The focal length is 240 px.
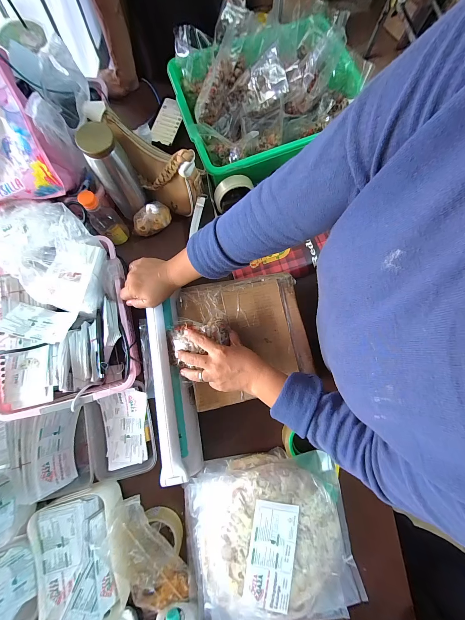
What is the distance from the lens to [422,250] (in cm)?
18.3

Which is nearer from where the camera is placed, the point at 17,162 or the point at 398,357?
the point at 398,357

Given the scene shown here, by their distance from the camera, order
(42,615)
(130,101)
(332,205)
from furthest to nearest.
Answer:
(130,101)
(42,615)
(332,205)

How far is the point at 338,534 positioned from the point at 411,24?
242.9 cm

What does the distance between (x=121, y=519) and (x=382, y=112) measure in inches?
25.67

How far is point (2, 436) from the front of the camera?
1.499 feet

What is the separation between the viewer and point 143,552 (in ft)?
1.373

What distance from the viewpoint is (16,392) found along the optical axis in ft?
1.390

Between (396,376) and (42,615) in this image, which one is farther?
(42,615)

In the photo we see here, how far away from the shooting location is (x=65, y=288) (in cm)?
43.0

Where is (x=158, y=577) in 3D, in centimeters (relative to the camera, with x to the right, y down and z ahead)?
(-13.0, 47.2, 41.5)

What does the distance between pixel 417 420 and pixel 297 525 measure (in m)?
0.320

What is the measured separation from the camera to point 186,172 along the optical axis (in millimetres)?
453

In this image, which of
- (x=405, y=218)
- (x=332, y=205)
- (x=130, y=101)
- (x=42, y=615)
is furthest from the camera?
(x=130, y=101)

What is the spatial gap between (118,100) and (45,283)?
23.05 inches

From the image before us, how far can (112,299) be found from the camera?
462 mm

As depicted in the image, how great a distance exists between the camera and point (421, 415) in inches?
7.32

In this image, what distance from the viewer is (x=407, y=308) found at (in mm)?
196

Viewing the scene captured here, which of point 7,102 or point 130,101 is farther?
point 130,101

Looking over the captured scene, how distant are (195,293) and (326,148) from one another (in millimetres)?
327

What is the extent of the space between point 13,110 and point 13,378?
45.5cm

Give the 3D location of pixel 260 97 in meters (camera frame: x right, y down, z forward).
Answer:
(0.056, -0.429, 0.475)

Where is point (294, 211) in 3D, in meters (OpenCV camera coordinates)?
(0.070, -0.111, 0.265)
